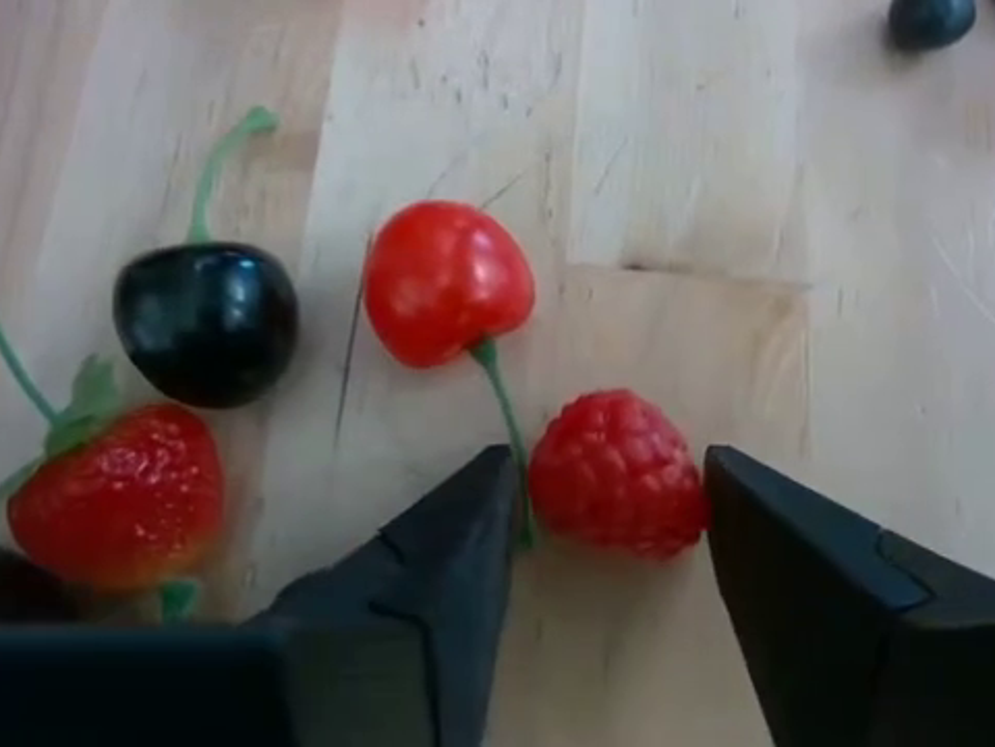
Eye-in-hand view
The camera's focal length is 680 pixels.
Q1. Would a block dropped immediately to the image-left of the glossy black cherry at (210, 322) crowd the space between the glossy black cherry at (210, 322) and the red bumpy raspberry?
A1. No

Q2. Suppose a robot must pull the glossy black cherry at (210, 322), not push it, so it lines up with the image centre. Which side of the glossy black cherry at (210, 322) should the gripper hold, left or right?
A2. Right

Q3. Reading the image line by line, starting at the top like a page of text, which of the red bumpy raspberry or the glossy black cherry at (210, 322) comes earlier?
A3. The glossy black cherry

